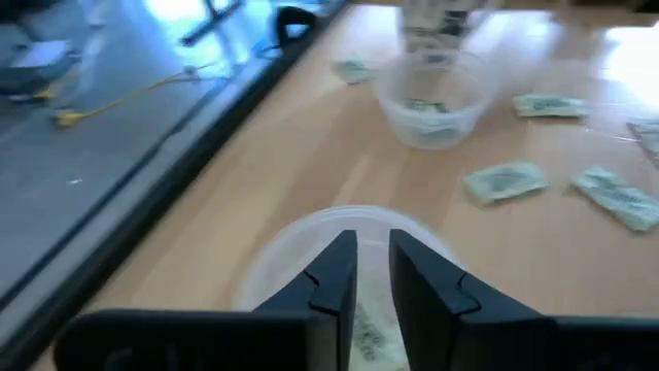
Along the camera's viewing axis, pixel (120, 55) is 2.6 metres out.
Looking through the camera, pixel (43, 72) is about 2.4 metres away.
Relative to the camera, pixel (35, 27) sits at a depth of 3.0 metres.
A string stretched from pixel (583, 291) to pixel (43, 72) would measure 3.3 metres.
